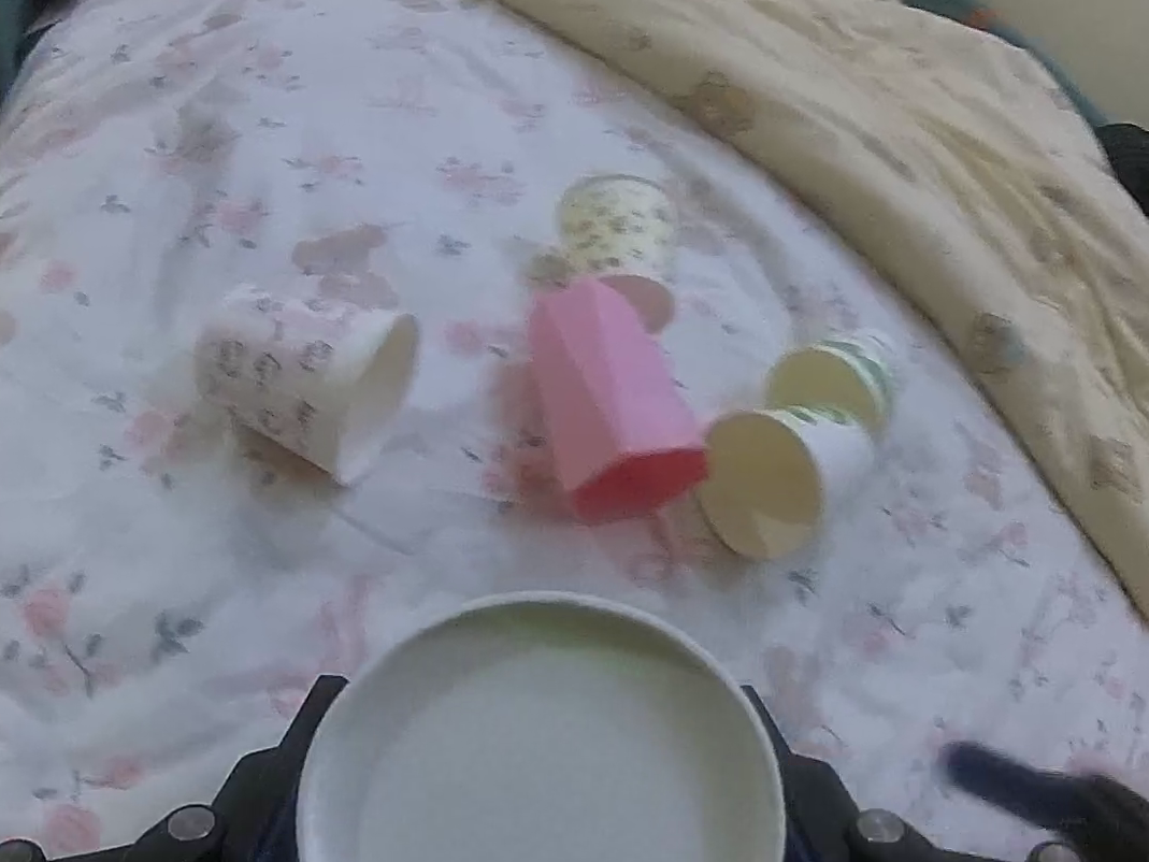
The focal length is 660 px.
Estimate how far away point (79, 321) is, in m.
0.24
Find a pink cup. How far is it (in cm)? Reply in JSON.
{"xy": [611, 407], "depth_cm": 25.9}
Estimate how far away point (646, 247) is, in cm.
30.7
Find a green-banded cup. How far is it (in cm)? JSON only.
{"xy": [835, 369], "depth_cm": 31.2}
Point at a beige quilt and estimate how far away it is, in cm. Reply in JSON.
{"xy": [905, 116], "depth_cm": 51.2}
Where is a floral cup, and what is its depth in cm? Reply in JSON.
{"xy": [622, 217], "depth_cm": 31.1}
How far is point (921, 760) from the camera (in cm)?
29.0
